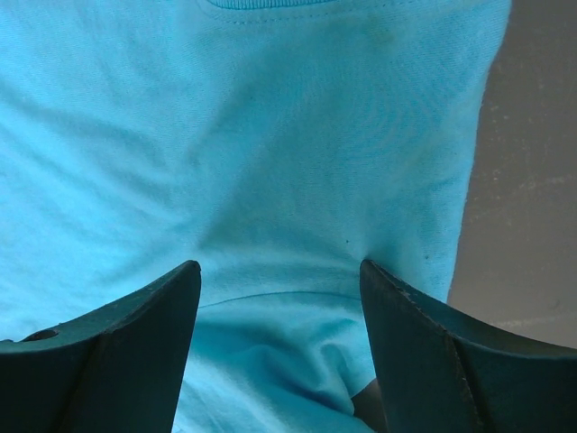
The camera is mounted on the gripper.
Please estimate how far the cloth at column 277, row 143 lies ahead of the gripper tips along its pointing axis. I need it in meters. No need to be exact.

Approximately 0.03 meters.

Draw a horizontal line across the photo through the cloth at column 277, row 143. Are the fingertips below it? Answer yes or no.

Yes.

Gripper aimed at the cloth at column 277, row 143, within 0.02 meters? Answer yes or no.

No.

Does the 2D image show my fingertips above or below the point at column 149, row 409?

Above.

